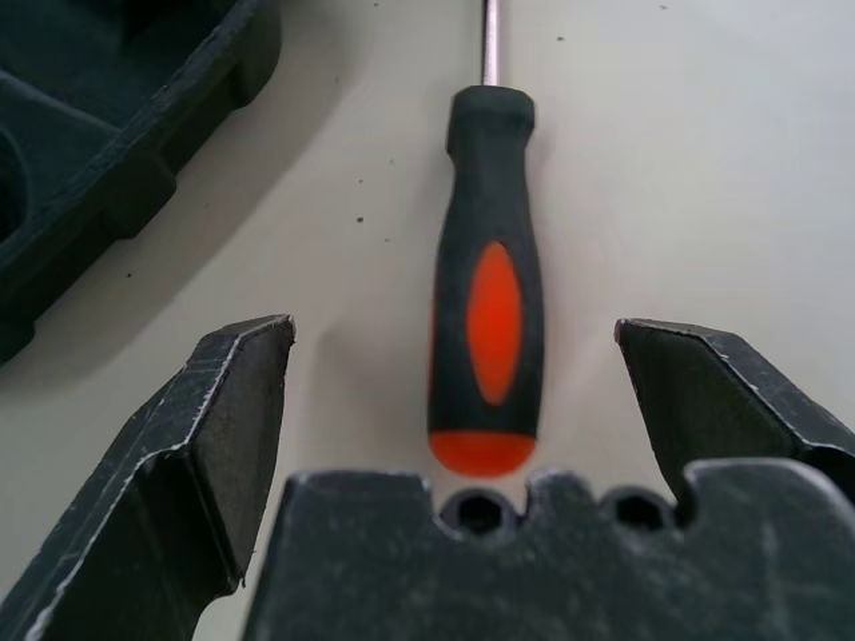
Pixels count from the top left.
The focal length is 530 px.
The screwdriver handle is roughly 2.3 centimeters across.
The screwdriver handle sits 11.3 centimeters from the camera.
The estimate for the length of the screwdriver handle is 9.3 centimeters.
